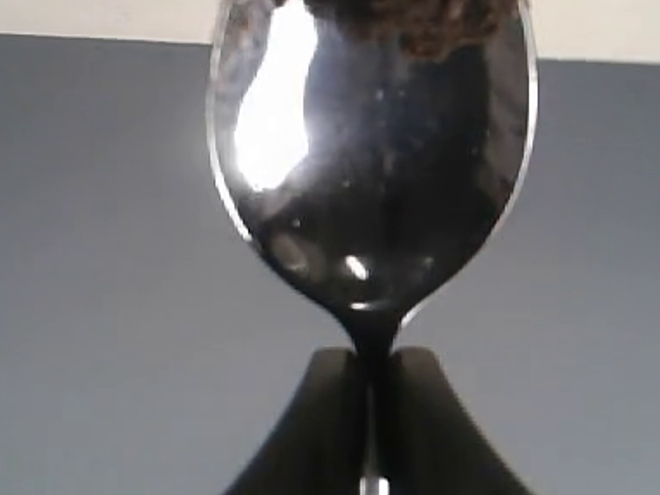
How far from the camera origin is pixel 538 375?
0.665 metres

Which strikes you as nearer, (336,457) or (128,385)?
(336,457)

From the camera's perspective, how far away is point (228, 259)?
2.390ft

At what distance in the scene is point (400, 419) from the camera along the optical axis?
96mm

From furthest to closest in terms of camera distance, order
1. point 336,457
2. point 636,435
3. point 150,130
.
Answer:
point 150,130 > point 636,435 > point 336,457

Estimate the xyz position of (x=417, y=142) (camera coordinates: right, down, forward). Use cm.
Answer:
(1.1, -1.3, 10.5)

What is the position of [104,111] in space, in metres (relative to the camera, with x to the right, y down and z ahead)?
(-0.203, -0.123, 0.769)

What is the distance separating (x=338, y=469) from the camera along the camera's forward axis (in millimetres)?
87

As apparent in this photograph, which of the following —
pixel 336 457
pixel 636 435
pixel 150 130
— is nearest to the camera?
pixel 336 457

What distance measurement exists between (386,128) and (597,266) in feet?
1.972

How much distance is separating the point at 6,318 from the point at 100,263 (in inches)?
3.74

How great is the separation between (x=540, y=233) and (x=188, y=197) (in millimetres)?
301

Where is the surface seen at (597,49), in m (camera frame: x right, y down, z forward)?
(0.127, -0.094, 0.396)

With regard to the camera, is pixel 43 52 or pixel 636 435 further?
pixel 43 52

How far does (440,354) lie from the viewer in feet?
2.235

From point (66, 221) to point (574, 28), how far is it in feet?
1.708

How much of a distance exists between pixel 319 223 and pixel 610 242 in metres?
0.605

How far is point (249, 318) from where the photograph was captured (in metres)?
0.718

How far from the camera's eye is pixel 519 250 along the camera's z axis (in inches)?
26.85

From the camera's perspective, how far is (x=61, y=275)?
0.755 metres

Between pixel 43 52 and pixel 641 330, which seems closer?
pixel 641 330

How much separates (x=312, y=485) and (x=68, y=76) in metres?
0.757

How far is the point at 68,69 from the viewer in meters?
0.780
